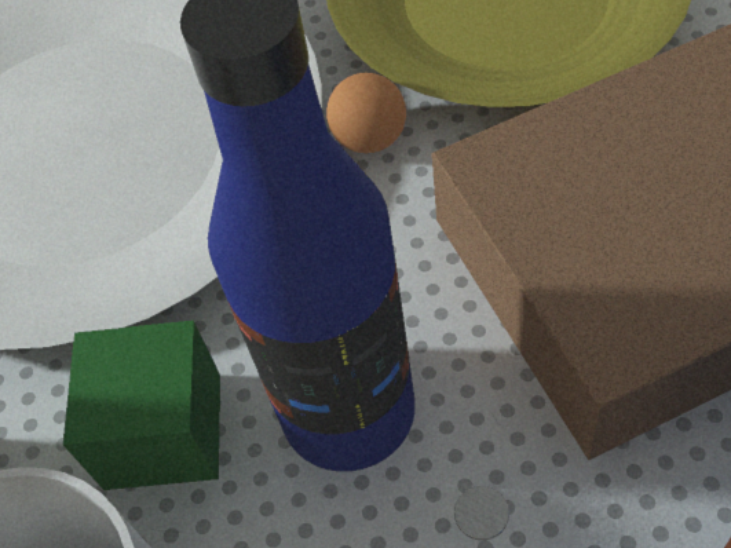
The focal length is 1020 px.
dist the bottle located at (299, 233) to the block located at (143, 406) (centimeters): 13.9
camera depth of the bottle located at (299, 233) (centimeters): 30.0
the spot at pixel (315, 186) ↔ the spot at pixel (225, 273) distance (centimeters): 4.8
estimated 3D distance, the spot at pixel (541, 109) to the spot at pixel (99, 449) (centimeters): 24.0
range to the block located at (143, 406) (centimeters): 40.3
the spot at pixel (99, 449) compared to the spot at pixel (342, 106), nearer: spot at pixel (99, 449)
the spot at pixel (225, 273) range from camera (centimeters): 32.2
distance from camera to the spot at pixel (658, 137) (centimeters): 44.5
